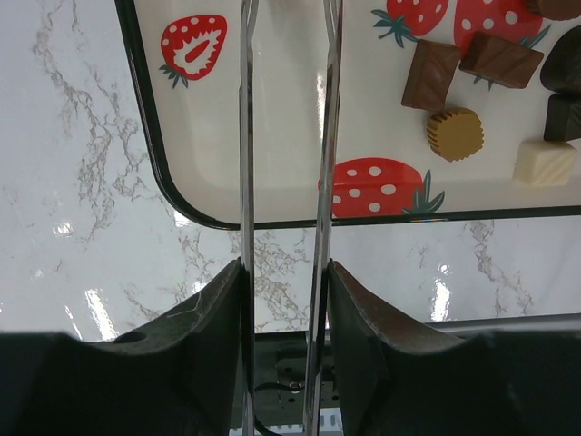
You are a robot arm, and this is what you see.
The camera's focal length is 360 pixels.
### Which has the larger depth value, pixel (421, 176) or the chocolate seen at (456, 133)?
pixel (421, 176)

